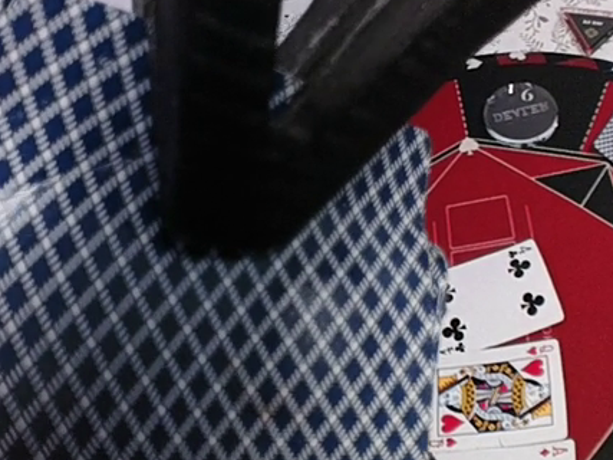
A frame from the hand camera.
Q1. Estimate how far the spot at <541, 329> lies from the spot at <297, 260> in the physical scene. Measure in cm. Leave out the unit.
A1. 26.6

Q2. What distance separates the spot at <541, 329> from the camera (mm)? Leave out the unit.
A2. 277

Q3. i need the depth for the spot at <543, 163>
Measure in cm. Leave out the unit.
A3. 33.1

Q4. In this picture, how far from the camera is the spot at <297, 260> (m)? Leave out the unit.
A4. 0.062

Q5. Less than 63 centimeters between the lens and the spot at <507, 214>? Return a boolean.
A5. True

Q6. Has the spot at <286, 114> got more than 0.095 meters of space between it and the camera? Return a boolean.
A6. False

